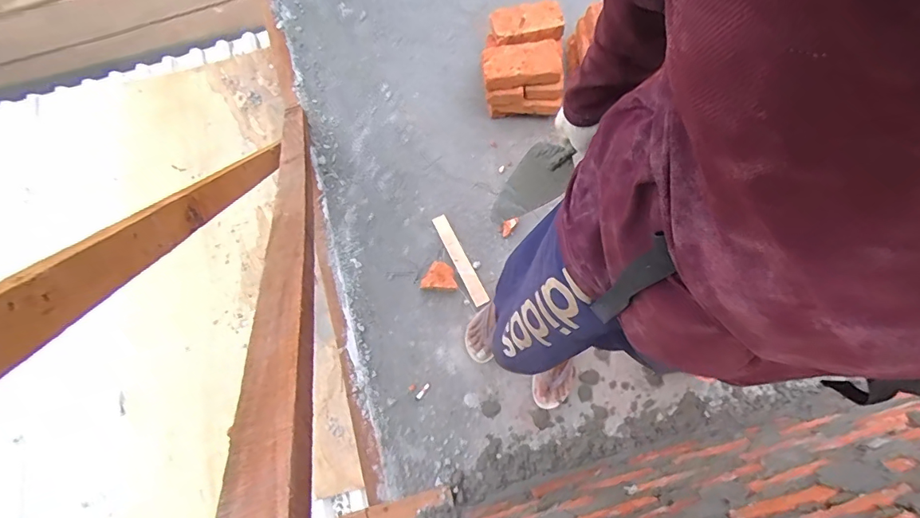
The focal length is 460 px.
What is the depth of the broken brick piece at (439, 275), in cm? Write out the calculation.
Edge pixels: (419, 285), (458, 286)
Real span ≈ 10.5 cm
Span in the image = √((458 - 419)² + (286 - 285)²) = 39 px
Depth = focal length × real span / span in the image = 460 × 10.5 / 39 = 123.8 cm
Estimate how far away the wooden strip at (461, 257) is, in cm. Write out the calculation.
Edge pixels: (437, 216), (483, 304)
Real span ≈ 28.0 cm
Span in the image = √((483 - 437)² + (304 - 216)²) = 99 px
Depth = focal length × real span / span in the image = 460 × 28.0 / 99 = 130.1 cm
